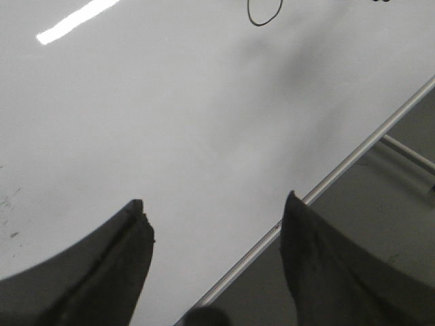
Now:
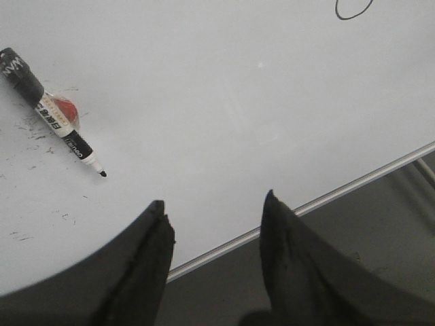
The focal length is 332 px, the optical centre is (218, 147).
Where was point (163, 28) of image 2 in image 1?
[76, 78]
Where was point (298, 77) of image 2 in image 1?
[233, 91]
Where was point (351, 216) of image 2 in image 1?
[346, 214]
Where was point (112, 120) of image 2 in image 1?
[49, 187]
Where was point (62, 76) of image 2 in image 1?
out of view
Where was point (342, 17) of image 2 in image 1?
[256, 23]
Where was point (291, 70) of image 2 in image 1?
[224, 85]
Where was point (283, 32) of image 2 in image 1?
[203, 52]
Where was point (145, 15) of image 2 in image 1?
[53, 71]
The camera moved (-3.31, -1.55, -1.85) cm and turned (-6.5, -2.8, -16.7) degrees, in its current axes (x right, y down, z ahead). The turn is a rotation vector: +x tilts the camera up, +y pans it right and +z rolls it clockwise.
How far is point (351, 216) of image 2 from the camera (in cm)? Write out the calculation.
In image 1: (346, 214)
Lens distortion: small
Without the rotation = (346, 214) rotated by (6.5, 2.8, 16.7) degrees = (342, 213)
Parallax in x = 342 - 351 = -9 px, too small to triangulate
Depth by eye ≈ 119.5 cm
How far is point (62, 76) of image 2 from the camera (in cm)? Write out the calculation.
In image 1: out of view, so can't triangulate
Depth by eye ≈ 30.3 cm
